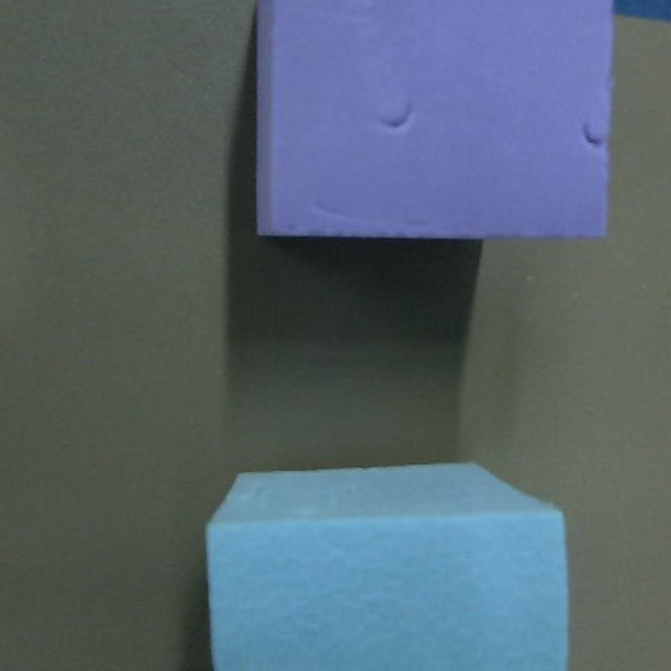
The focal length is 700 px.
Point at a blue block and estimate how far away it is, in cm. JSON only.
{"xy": [416, 568], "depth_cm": 12.5}
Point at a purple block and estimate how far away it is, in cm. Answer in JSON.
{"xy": [436, 72], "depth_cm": 12.1}
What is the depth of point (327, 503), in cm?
13.8
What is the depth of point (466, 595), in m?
0.124
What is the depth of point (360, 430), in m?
0.187
